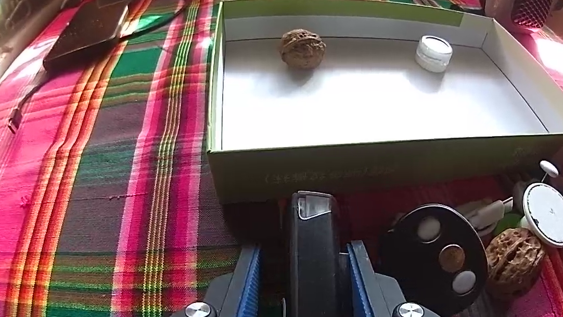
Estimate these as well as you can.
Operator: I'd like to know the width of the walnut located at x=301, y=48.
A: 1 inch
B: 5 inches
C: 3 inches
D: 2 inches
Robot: A
